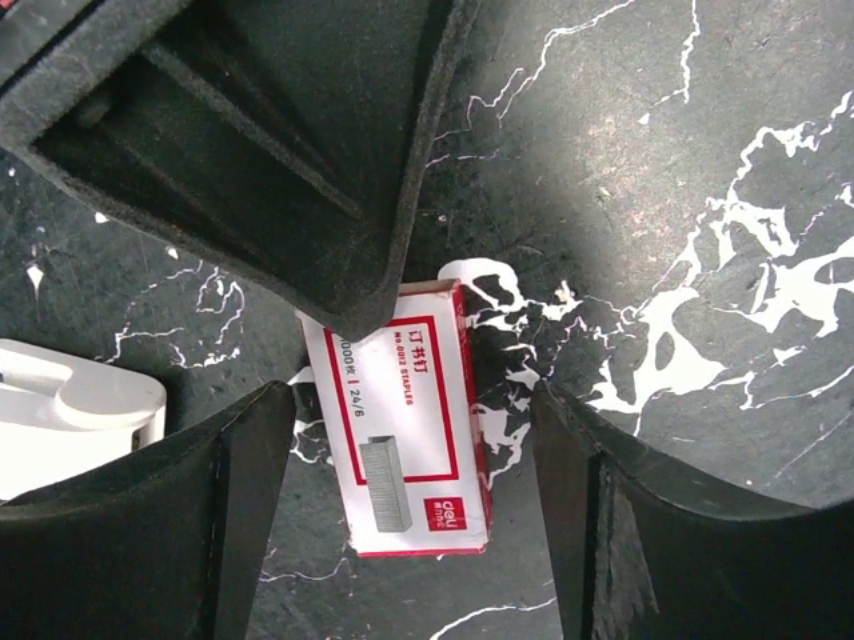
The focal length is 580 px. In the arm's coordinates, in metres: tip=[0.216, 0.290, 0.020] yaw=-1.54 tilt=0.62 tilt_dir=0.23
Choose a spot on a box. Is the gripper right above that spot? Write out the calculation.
Box: pixel (392, 379)
Where the gripper would land: (408, 394)
Offset right in the picture ≈ -0.003 m
Offset up in the picture ≈ 0.006 m
Picture right, in the arm's axes = (cos(yaw), sin(yaw)) = (cos(-1.54), sin(-1.54)) = (0.031, -1.000)
Picture up, in the arm's axes = (-sin(yaw), cos(yaw)) = (1.000, 0.031)
Move = offset right · picture right + offset up · picture up = -0.003 · (0.031, -1.000) + 0.006 · (1.000, 0.031) = (0.006, 0.003) m
Target = tip + move = (0.216, 0.290) + (0.006, 0.003) = (0.222, 0.293) m
Length of the move = √(0.006² + 0.003²) = 0.007 m
Lined up (within 0.02 m)? 0.007 < 0.02, so yes
